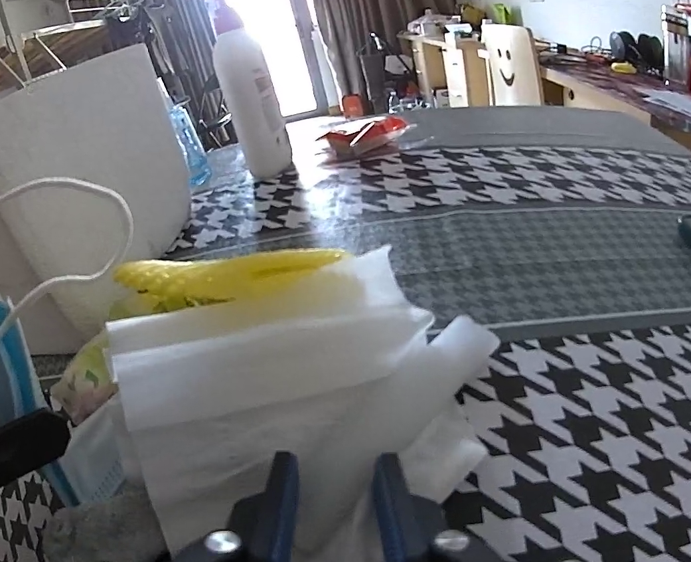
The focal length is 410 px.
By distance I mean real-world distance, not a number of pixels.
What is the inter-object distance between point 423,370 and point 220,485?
0.08 metres

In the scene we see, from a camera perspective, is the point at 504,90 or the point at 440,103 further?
the point at 440,103

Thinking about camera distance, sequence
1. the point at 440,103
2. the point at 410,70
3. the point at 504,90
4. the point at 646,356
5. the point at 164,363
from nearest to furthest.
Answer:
the point at 164,363 < the point at 646,356 < the point at 504,90 < the point at 440,103 < the point at 410,70

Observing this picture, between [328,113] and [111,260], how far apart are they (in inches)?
150.07

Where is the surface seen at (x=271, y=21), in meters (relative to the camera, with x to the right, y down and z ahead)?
(-0.642, -2.454, 3.184)

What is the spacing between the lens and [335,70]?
3298 mm

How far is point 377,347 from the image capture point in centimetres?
13.6

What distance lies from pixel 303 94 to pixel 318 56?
16.21 inches

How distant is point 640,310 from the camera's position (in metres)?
0.16

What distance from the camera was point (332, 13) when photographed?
9.915ft

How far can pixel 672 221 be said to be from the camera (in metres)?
0.22

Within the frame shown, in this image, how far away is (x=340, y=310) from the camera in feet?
0.46

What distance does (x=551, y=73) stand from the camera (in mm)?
774

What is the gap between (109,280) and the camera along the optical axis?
0.737 ft

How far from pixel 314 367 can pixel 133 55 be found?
0.885ft

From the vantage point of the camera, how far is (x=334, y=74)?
331.8 cm

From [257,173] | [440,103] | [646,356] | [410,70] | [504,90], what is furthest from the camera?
[410,70]

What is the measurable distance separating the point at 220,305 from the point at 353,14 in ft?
12.29

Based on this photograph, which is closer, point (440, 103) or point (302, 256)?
point (302, 256)

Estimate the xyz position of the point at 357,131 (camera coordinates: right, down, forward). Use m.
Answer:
(0.011, -0.140, 0.363)

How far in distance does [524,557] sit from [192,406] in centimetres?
11.2

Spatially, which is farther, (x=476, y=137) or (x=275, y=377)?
(x=476, y=137)

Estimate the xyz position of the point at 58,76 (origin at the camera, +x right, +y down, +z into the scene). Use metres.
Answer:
(-0.164, -0.132, 0.174)
